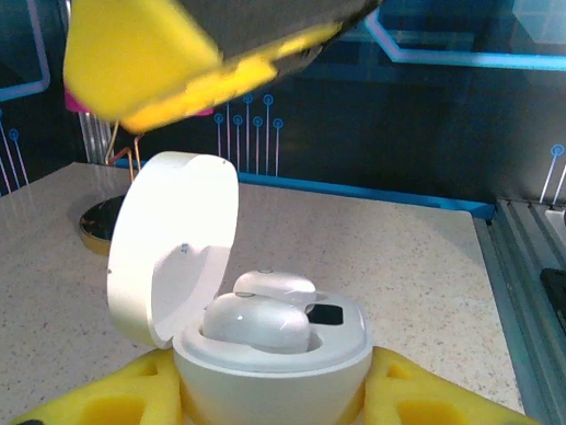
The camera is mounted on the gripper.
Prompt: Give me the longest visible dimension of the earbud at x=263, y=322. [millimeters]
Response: Around 21 mm

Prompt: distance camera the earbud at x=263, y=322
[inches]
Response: Around 3.0 in

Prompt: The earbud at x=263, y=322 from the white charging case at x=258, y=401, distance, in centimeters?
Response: Around 1.3 cm

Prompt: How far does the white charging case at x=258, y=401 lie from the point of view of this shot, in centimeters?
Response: Around 6.8 cm

